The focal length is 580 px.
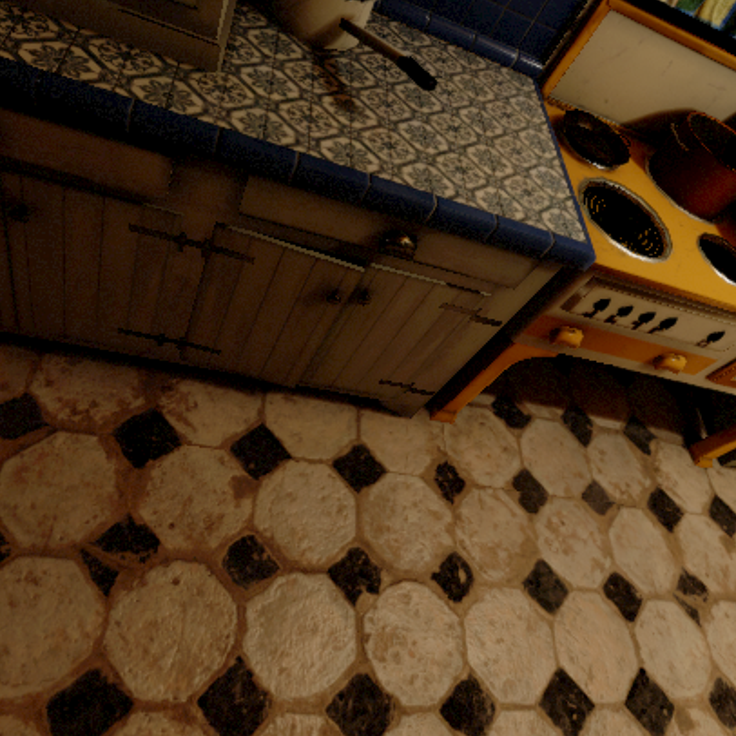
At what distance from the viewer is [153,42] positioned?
92 cm

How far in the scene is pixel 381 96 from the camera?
1.14 metres

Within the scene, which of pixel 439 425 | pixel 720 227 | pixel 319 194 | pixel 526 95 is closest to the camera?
pixel 319 194

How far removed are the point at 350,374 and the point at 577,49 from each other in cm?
100

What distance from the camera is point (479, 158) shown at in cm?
116

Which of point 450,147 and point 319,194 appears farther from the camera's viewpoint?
point 450,147

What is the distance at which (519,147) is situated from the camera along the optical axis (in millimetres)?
1245

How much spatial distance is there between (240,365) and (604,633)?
1.25m

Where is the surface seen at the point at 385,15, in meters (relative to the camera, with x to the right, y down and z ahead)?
(0.04, -0.84, 1.33)

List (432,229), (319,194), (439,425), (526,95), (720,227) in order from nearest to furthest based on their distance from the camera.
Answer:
(319,194) → (432,229) → (526,95) → (720,227) → (439,425)

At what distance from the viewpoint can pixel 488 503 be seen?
5.70 ft

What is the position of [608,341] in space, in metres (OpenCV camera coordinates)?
(0.62, -0.07, 1.49)

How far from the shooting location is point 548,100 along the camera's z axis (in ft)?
4.95

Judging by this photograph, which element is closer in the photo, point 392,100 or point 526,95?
point 392,100

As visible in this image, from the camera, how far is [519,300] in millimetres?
1302

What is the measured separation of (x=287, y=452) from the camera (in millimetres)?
1571

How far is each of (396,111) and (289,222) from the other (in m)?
0.32

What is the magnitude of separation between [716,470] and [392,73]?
1.91 meters

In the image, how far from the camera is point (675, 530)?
1.97 m

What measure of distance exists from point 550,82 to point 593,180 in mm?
311

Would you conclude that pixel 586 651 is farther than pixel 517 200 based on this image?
Yes

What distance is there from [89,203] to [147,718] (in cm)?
99

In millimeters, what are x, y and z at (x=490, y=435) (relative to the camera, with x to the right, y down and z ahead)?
(392, 210, 1868)
